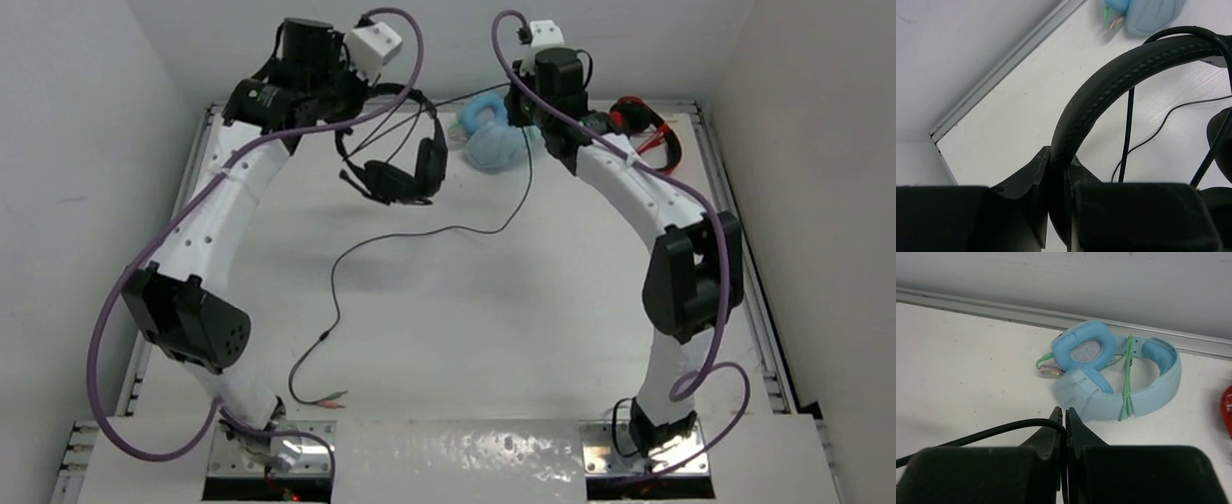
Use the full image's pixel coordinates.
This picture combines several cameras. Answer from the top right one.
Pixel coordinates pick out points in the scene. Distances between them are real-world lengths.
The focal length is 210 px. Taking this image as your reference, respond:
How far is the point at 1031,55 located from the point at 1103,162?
1.028 feet

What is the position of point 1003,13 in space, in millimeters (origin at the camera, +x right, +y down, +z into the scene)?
(-143, -264, 467)

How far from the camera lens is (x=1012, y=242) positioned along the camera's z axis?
0.054 meters

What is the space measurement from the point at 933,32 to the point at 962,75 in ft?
0.475

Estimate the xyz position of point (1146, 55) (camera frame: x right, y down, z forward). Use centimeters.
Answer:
(3.7, -3.3, 9.2)

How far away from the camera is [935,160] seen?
678mm

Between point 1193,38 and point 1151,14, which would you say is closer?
point 1193,38

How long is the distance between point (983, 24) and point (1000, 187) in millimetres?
487

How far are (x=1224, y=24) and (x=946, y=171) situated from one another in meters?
0.821

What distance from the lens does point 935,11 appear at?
1.251 ft

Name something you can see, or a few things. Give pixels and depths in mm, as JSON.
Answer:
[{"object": "metal rail", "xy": [1001, 68], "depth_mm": 559}]

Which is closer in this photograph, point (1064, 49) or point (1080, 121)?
point (1080, 121)

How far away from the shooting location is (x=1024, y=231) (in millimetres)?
62

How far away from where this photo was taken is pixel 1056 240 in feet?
1.551

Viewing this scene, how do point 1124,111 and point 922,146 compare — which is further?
point 922,146

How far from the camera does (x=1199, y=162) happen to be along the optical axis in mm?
392

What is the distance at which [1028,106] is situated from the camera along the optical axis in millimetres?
509

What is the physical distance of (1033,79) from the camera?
1.668 feet
